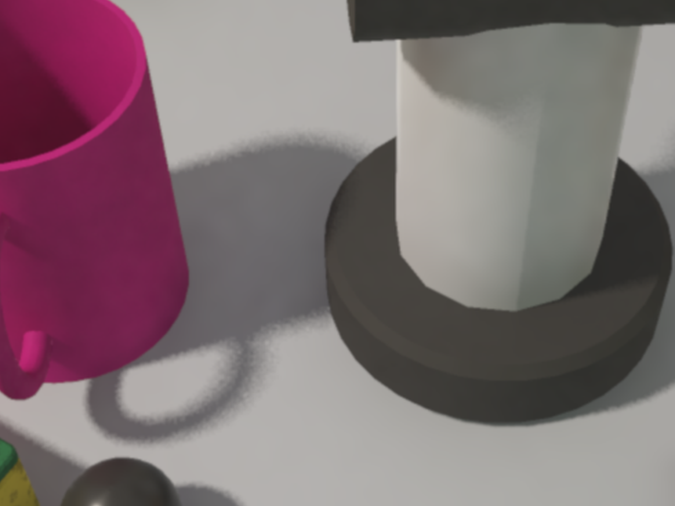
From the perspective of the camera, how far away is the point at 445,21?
1.101ft

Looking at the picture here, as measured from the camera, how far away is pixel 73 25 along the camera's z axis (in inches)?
17.94

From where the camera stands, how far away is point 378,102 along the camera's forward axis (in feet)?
1.860

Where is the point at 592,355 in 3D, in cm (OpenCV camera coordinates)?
(8.8, 3.5, 43.7)

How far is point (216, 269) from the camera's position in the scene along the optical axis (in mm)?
509

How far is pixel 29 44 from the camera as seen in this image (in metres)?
0.466

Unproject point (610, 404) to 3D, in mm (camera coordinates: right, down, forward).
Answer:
(100, 56, 462)

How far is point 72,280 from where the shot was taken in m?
0.435

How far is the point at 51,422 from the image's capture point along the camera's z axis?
46.6 cm

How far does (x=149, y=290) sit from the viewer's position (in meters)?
0.465

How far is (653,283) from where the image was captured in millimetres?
453
